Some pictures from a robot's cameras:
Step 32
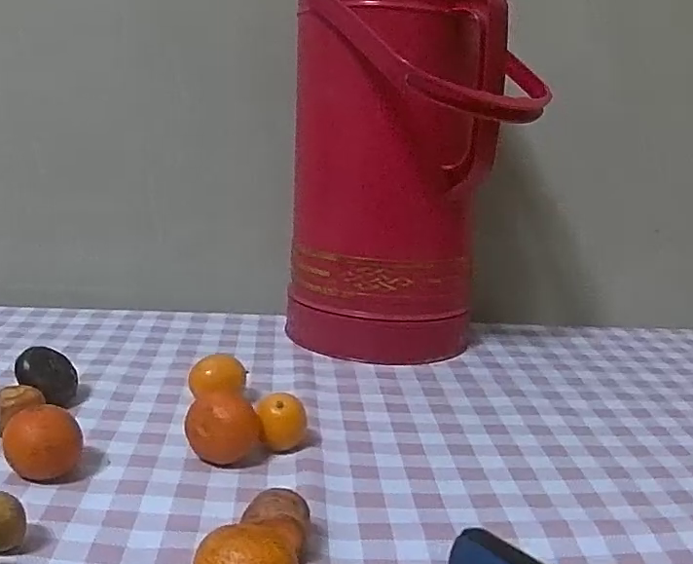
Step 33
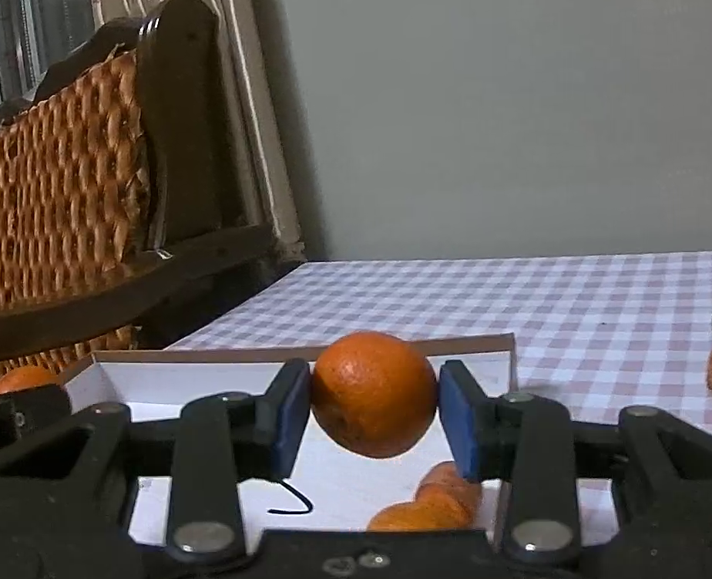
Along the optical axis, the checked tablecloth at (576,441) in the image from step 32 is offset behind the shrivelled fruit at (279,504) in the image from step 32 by 14.1 centimetres.
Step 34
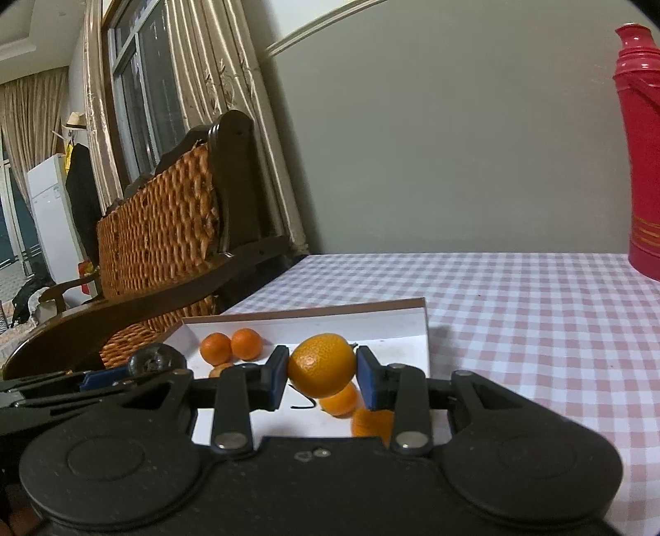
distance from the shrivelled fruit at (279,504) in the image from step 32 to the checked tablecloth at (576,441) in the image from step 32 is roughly 21.9 centimetres
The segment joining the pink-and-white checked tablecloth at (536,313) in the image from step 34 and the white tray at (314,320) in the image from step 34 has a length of 25.2 centimetres.
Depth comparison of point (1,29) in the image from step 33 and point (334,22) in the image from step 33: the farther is point (1,29) in the image from step 33.
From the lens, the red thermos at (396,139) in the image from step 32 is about 50.1 centimetres away.
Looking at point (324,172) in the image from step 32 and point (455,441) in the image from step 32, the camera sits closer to point (455,441) in the image from step 32.
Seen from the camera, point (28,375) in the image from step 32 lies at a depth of 39.8 centimetres.
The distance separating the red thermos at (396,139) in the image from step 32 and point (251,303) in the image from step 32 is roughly 23.8 centimetres.
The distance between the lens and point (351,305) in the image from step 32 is 53.0 centimetres.
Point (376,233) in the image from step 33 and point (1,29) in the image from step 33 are 173.8 centimetres apart.
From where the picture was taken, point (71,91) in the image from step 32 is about 61.6 centimetres away.
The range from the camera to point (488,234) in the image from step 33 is 65.0 centimetres.
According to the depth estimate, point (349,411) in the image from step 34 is 22.8 centimetres from the camera.
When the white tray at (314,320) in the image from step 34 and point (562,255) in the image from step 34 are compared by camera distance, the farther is point (562,255) in the image from step 34.
